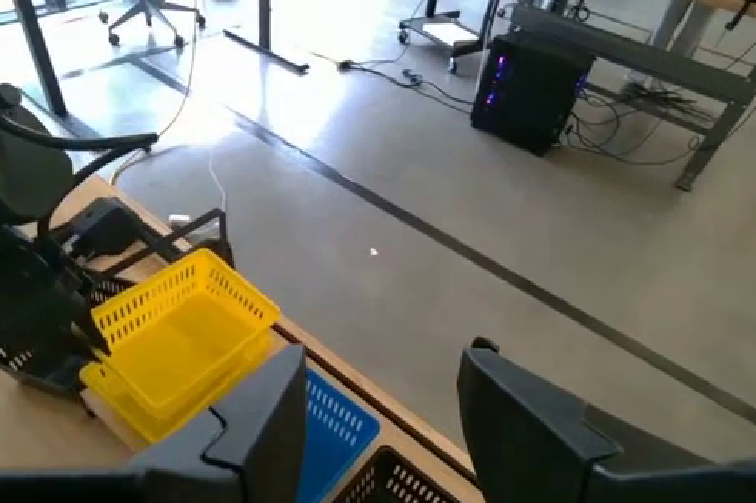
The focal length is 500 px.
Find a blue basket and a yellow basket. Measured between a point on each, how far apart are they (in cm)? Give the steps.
Blue basket: at (341, 425), depth: about 50.1 cm
Yellow basket: at (183, 325), depth: about 58.1 cm
Difference in the image plane: about 20.4 cm
Depth difference = 58.1 - 50.1 = 8.0 cm
Total distance = sqrt(difference in the image plane^2 + depth difference^2) = sqrt(20.4^2 + 8.0^2) = 21.9 cm
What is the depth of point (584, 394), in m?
1.762
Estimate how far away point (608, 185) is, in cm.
273.2
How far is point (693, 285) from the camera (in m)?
2.242
